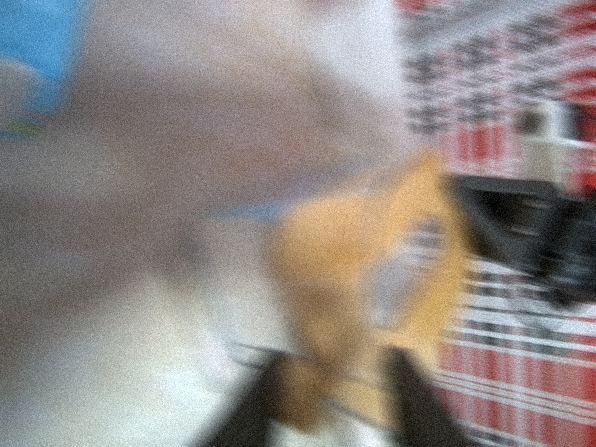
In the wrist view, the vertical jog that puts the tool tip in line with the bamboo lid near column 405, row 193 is 4cm up.
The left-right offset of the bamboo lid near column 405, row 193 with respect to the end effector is 4cm to the right.
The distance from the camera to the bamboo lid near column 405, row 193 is 14cm.
